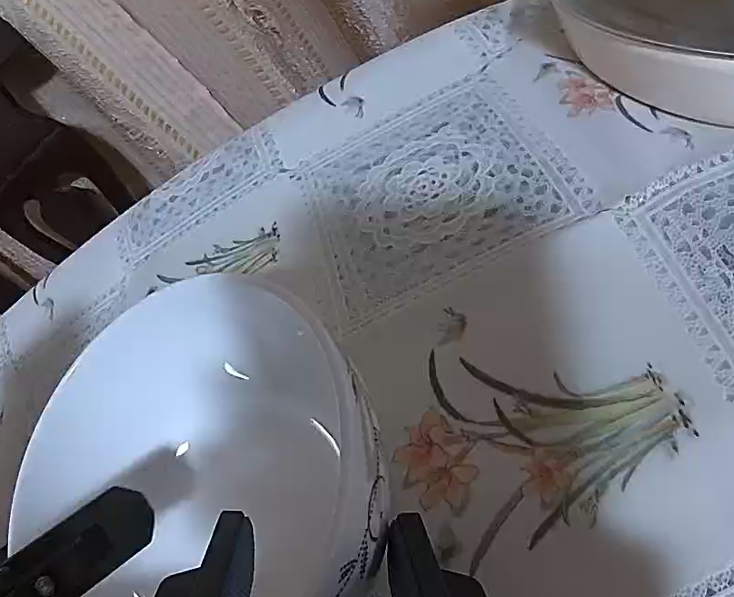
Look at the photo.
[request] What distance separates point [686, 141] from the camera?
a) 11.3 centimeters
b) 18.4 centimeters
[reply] b)
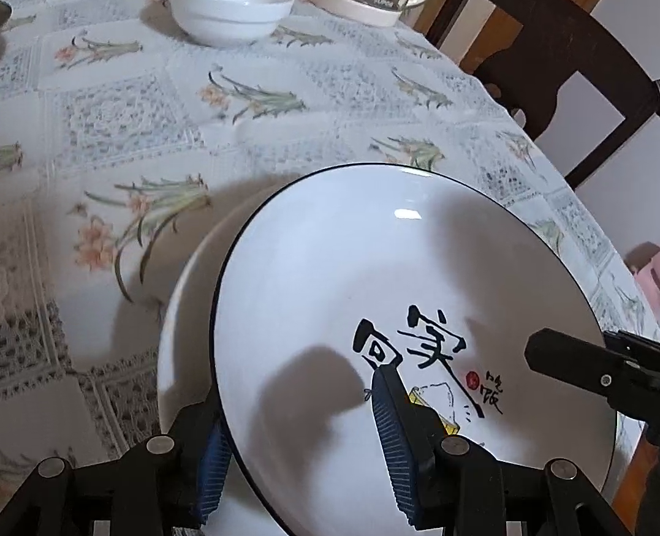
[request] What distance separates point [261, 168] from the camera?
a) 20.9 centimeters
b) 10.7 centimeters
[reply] a)
